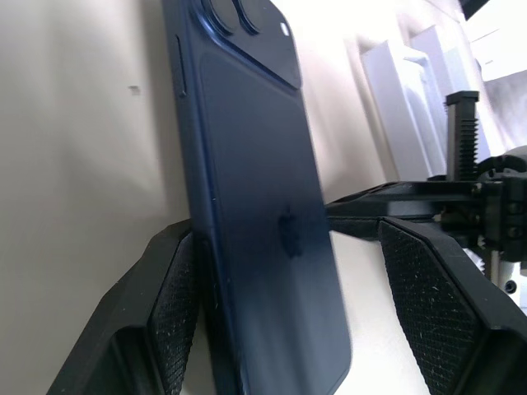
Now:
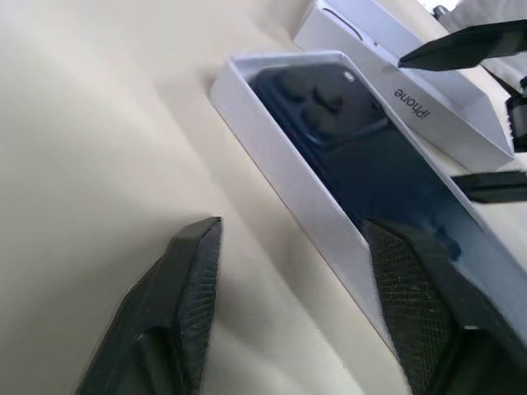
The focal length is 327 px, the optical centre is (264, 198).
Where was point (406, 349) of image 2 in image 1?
on the gripper
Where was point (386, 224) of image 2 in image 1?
on the gripper
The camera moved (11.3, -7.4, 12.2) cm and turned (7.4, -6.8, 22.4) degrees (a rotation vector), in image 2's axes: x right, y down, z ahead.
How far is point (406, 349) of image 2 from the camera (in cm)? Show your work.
Match in image 1: it moves with the camera, so can't triangulate
Estimated depth ≈ 7.4 cm
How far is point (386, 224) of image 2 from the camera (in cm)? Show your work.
Match in image 1: it moves with the camera, so can't triangulate
Estimated depth ≈ 9.4 cm
